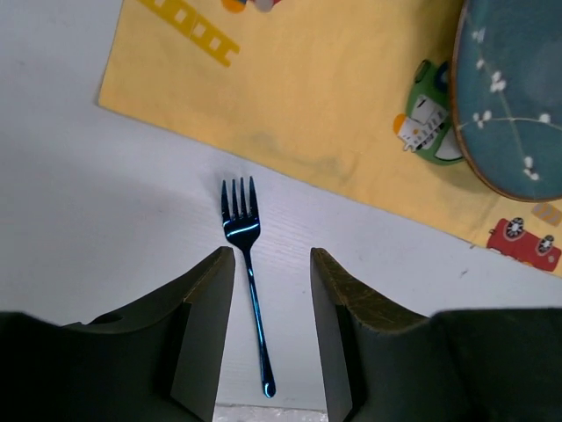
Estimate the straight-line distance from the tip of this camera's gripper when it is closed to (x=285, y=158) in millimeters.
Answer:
82

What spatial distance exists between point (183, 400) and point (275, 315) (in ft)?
0.628

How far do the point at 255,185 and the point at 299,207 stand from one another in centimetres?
3.4

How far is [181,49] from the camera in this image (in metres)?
0.173

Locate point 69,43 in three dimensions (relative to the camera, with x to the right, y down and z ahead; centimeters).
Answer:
(-10.0, -8.1, 16.0)

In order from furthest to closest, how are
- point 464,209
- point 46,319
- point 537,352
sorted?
point 464,209, point 46,319, point 537,352

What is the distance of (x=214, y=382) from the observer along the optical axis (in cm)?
11.2

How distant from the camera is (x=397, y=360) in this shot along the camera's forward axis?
0.046 metres

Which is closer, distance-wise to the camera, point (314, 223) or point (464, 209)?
point (314, 223)

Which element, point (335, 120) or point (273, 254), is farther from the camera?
point (273, 254)

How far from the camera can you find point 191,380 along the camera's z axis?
3.30 inches

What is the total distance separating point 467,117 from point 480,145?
0.082 feet

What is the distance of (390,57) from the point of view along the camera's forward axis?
0.663 feet

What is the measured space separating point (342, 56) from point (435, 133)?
86mm

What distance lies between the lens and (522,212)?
28.9cm

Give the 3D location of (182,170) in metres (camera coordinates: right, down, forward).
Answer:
(-0.059, -0.026, 0.199)

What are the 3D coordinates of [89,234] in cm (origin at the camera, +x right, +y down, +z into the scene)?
(-11.4, 1.1, 20.1)

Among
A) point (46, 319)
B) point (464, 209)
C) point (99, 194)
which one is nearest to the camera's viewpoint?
point (99, 194)

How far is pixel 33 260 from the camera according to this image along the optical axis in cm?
19.8

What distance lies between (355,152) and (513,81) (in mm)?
114

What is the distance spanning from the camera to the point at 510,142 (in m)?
0.237

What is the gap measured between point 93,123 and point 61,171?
0.106 ft

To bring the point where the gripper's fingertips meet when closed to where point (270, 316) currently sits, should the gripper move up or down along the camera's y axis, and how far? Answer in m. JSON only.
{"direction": "down", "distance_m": 0.062}

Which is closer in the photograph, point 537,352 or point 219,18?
point 537,352

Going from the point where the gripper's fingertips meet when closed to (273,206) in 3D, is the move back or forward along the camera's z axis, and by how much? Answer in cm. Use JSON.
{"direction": "forward", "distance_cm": 7.6}

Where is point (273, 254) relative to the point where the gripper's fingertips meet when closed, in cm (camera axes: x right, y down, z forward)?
(-0.1, 1.1, 9.2)

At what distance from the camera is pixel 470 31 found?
0.187 meters
